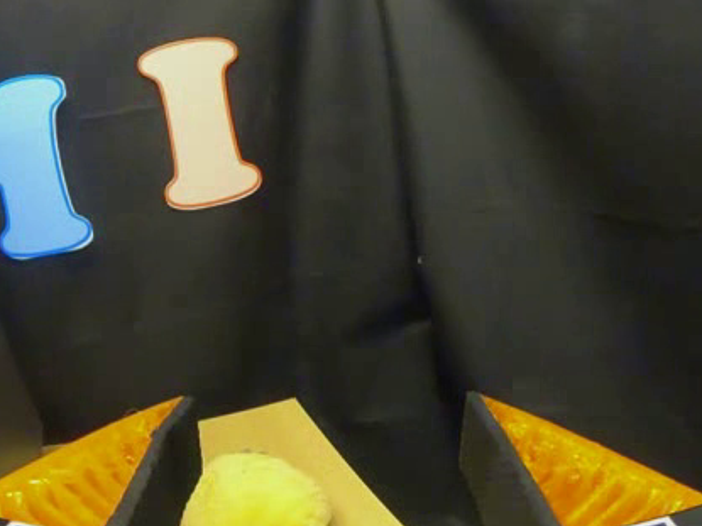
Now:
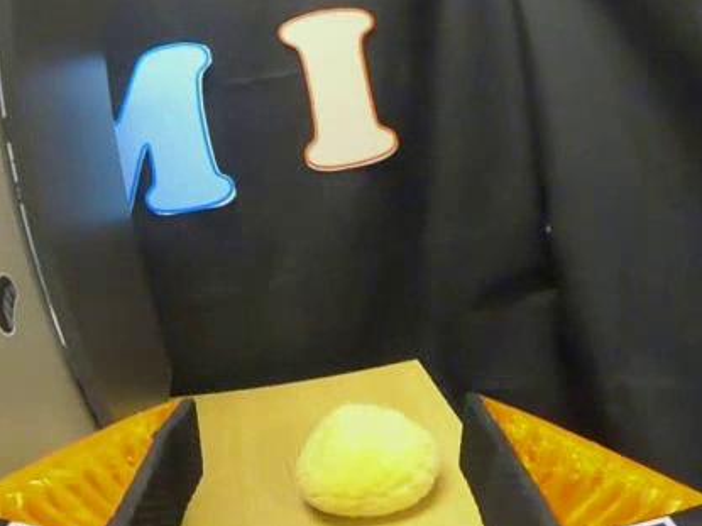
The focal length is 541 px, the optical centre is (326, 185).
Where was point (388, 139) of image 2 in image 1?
[251, 175]
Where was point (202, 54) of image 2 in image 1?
[56, 87]
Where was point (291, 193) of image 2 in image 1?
[152, 233]
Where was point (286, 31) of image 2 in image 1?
[146, 62]
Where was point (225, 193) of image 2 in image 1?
[82, 235]
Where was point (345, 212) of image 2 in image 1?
[209, 251]
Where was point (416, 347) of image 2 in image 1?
[292, 386]
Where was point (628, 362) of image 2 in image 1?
[512, 392]
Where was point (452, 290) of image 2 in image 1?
[323, 326]
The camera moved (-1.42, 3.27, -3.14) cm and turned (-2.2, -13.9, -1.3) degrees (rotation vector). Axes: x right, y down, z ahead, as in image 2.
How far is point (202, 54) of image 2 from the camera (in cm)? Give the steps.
Match in image 1: (56, 87)
Lens distortion: too large to triangulate
Estimated depth ≈ 80.6 cm
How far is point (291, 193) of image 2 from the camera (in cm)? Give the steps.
Match in image 1: (152, 233)
Lens distortion: too large to triangulate
Estimated depth ≈ 86.4 cm
